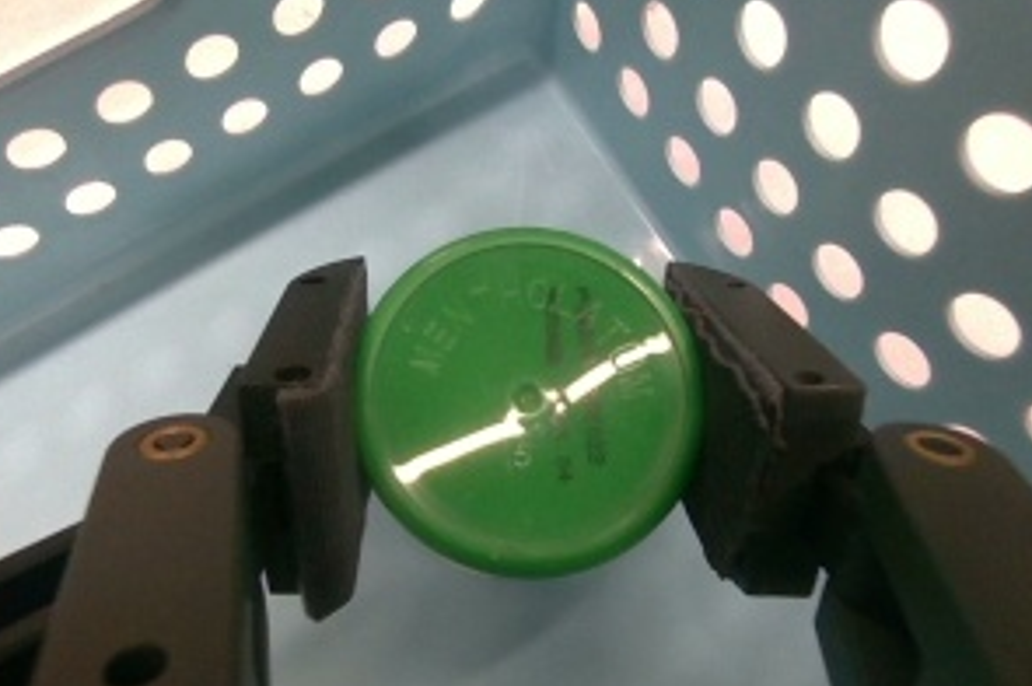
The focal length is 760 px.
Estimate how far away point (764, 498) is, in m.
0.075
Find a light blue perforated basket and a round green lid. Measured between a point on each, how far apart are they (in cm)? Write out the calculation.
Light blue perforated basket: at (911, 145), depth ≈ 8.5 cm
Round green lid: at (529, 386), depth ≈ 7.8 cm
Gap across the image ≈ 5.2 cm
Depth gap = 8.5 - 7.8 = 0.7 cm
Distance = √(gap across the image² + depth gap²) = √(5.2² + 0.7²) = 5.2 cm
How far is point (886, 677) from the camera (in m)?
0.068
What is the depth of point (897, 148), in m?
0.087
